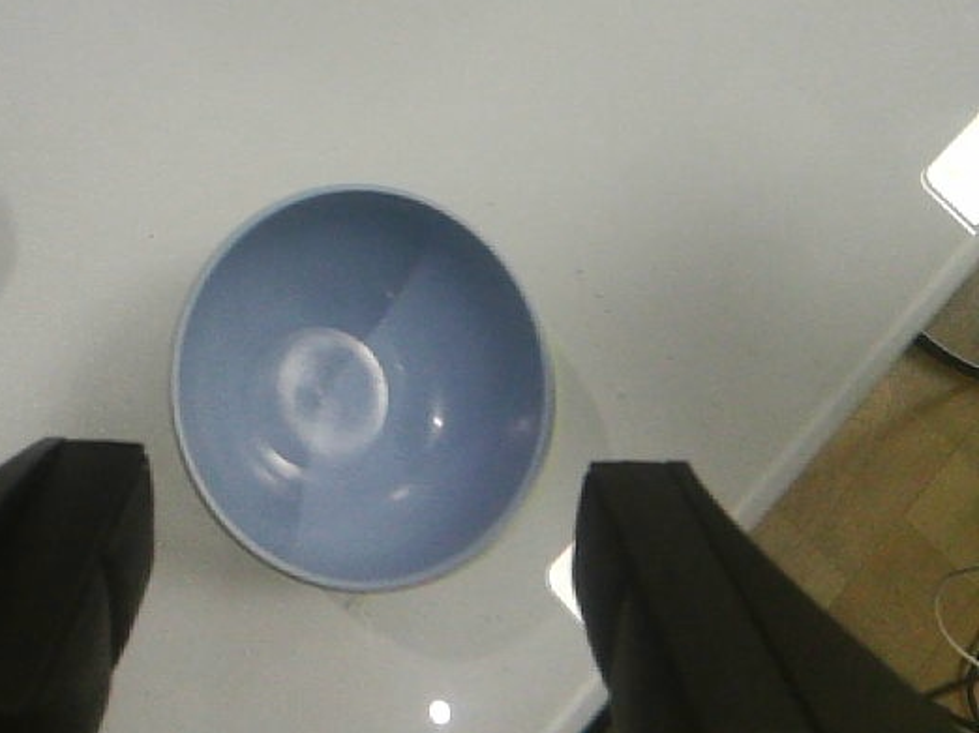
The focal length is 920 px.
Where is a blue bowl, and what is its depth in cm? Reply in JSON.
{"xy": [364, 396], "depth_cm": 36.6}
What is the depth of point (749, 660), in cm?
8.0
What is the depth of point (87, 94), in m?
0.39
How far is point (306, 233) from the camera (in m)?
0.34
